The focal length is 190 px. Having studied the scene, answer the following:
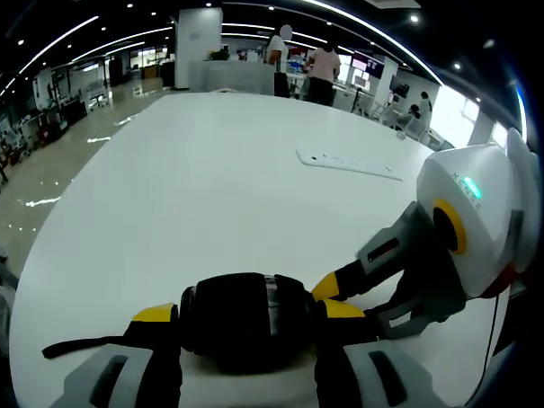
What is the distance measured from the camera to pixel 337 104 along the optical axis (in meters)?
2.963

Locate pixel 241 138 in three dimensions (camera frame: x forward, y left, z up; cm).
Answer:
(37.8, 6.2, 13.7)

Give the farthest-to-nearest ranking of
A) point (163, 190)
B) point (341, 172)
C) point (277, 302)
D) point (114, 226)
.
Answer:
point (341, 172) → point (163, 190) → point (114, 226) → point (277, 302)

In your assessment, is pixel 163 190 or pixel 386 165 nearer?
pixel 163 190

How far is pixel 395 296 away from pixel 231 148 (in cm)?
33.6

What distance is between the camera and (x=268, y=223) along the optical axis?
0.227 metres

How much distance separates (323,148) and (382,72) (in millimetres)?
4055

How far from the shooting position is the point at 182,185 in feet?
0.811

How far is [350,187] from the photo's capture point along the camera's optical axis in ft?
1.054

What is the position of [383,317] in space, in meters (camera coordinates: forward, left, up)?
(0.097, -0.079, -0.076)

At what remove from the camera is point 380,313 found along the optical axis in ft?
0.328

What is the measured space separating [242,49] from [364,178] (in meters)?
5.723

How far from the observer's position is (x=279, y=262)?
191 millimetres

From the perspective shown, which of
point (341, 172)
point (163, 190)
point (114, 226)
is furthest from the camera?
point (341, 172)

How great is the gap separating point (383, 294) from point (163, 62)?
6015 millimetres

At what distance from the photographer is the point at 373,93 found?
3173mm

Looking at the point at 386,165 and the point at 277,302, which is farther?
the point at 386,165

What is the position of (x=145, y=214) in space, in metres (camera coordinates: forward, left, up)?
(0.199, 0.157, -0.012)

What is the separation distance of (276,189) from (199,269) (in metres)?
0.158

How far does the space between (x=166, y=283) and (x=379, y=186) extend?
401 millimetres

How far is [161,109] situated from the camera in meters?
0.486

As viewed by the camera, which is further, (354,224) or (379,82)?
(379,82)

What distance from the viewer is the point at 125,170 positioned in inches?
9.87
